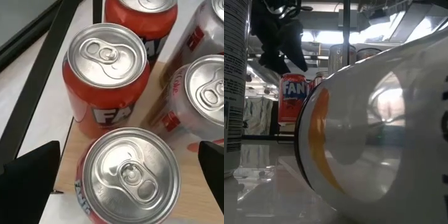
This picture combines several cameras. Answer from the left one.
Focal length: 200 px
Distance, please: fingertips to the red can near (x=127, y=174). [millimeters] The red can near (x=127, y=174) lies roughly 14 mm from the fingertips.
